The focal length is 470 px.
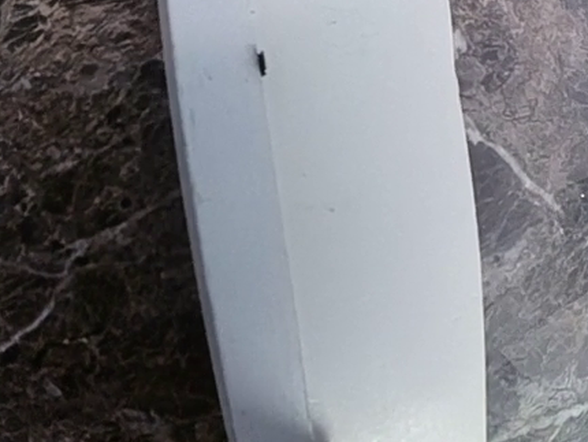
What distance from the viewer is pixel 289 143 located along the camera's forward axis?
0.096 m

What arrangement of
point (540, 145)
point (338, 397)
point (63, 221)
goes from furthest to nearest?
point (540, 145) → point (338, 397) → point (63, 221)

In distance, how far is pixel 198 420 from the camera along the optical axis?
9.3 cm

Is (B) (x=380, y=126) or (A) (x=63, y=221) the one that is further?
(B) (x=380, y=126)

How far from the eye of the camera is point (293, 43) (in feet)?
0.315

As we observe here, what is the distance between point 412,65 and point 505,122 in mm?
34

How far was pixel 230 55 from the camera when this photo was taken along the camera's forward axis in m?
0.088

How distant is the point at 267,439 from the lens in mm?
90

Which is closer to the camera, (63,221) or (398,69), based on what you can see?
(63,221)

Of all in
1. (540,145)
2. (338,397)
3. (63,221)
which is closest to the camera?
(63,221)

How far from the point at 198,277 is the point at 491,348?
0.277 feet

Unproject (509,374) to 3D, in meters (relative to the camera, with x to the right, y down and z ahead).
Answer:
(0.064, 0.045, 0.125)

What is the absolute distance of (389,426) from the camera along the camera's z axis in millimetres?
109

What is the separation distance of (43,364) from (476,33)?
0.133 meters

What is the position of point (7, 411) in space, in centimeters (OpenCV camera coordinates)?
(-5.9, 3.9, 7.9)

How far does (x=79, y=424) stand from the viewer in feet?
0.276

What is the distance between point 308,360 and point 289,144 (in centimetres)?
4.7

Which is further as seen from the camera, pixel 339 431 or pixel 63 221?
pixel 339 431

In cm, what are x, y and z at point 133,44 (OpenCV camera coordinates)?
(-3.2, -3.5, 8.6)

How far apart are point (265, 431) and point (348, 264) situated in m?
0.040

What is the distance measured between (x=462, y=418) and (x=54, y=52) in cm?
13.5

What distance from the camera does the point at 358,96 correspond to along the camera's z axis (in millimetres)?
102

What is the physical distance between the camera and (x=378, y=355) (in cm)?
10.6
